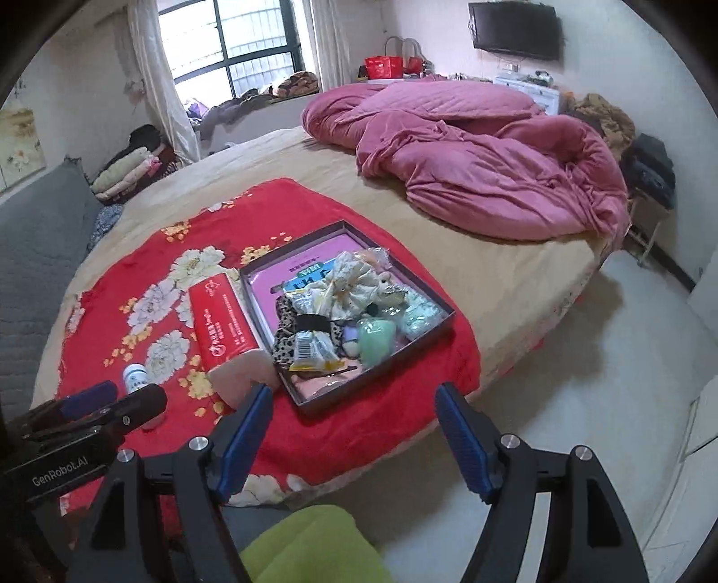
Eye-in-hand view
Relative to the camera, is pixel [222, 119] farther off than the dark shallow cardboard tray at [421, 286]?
yes
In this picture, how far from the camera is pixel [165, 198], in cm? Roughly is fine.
103 centimeters
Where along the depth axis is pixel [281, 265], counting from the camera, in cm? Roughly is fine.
49 centimeters
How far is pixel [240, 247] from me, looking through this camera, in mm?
574 millimeters
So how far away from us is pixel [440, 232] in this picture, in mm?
515 millimeters
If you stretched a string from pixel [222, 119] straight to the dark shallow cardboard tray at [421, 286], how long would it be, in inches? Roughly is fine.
118 inches
